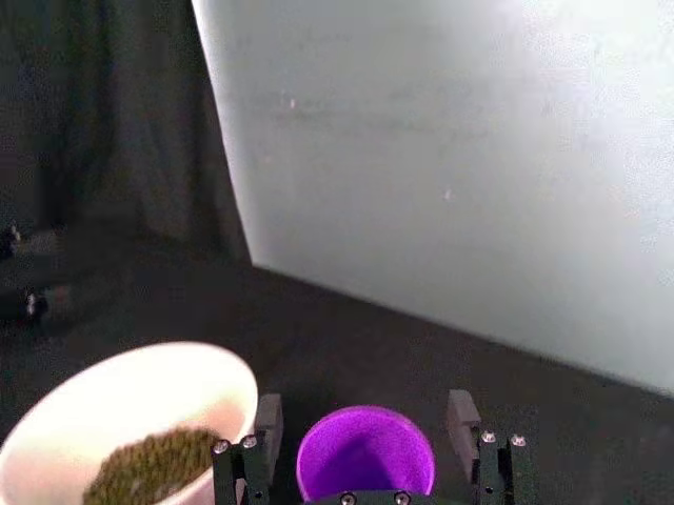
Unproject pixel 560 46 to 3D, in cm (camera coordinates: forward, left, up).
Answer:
(52.3, -28.6, 26.3)

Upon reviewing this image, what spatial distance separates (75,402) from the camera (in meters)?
0.261

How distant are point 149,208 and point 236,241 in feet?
0.647

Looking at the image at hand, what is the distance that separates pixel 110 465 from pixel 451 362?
0.895ft

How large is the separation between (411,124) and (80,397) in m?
0.588

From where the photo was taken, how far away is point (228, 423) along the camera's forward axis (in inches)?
11.14

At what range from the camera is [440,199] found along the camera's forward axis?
27.43 inches

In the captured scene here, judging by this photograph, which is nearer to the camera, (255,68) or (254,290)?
(254,290)

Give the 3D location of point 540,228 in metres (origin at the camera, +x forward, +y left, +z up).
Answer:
(0.621, -0.308, 0.037)

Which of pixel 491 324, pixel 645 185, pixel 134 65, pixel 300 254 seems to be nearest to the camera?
pixel 645 185

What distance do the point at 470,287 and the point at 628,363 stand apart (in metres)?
0.256

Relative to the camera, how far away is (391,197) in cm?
75.0

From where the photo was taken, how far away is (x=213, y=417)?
29.2 centimetres

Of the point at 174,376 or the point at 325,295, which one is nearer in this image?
the point at 174,376

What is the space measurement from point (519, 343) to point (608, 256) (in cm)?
21.2

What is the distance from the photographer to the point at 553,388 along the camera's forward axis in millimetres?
332

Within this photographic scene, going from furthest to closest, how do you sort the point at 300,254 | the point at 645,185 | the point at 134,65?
the point at 300,254, the point at 134,65, the point at 645,185

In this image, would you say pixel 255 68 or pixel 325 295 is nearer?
pixel 325 295

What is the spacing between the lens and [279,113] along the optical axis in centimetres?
82.8

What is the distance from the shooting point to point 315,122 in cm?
78.5

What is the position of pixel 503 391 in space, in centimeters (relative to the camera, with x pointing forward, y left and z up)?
(33.3, -13.6, -11.2)

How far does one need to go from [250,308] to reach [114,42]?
621 millimetres

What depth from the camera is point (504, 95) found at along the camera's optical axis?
0.580 meters
